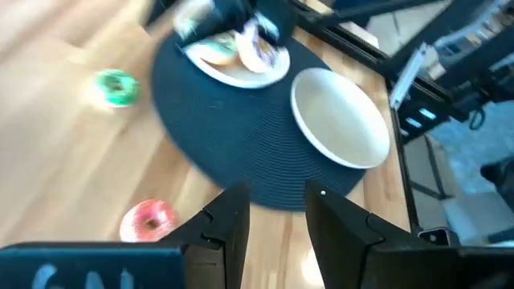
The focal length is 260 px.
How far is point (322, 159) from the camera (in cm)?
41.0
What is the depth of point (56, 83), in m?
0.289
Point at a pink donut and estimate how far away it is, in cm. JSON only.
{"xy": [148, 221], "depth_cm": 24.8}
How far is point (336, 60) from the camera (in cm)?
59.9
